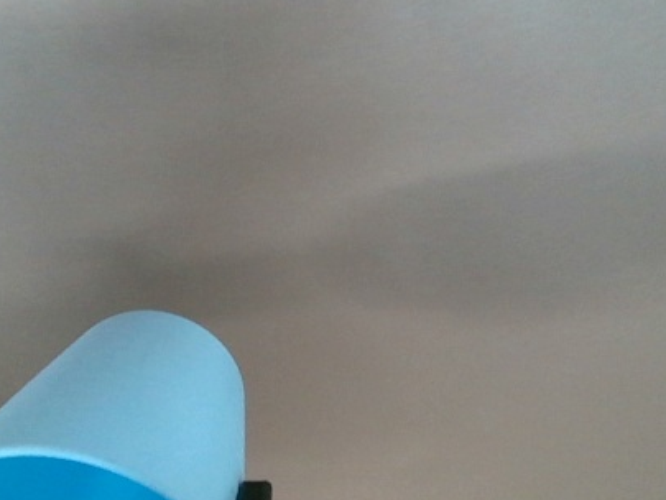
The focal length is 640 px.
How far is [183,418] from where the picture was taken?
0.485 feet

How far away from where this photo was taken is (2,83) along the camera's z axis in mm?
264

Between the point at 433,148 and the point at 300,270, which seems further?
the point at 300,270

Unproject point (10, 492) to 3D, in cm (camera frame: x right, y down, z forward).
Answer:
(-9.2, 6.9, 17.1)

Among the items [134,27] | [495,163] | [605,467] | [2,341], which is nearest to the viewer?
[134,27]

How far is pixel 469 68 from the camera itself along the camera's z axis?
258 millimetres

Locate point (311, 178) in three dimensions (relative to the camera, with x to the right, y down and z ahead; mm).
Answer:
(-10, -31, 279)

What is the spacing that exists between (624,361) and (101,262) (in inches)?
10.10

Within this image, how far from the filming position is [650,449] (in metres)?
0.34

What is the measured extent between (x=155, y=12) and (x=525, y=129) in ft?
0.51

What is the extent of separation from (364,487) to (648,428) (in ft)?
0.50

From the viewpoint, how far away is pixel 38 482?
0.18 metres

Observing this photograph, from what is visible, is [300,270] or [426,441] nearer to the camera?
[300,270]

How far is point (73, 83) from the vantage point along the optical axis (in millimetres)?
264

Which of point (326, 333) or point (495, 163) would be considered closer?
point (495, 163)

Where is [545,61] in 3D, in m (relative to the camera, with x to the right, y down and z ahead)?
(0.081, -0.073, 0.256)

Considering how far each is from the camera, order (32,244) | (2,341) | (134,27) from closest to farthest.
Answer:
(134,27) → (32,244) → (2,341)

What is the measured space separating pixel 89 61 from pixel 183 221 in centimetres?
7.9

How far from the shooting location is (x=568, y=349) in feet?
1.03

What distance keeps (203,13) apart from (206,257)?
107 mm

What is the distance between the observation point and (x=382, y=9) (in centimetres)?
24.9

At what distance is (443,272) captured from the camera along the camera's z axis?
297mm

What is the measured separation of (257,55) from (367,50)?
1.73 inches
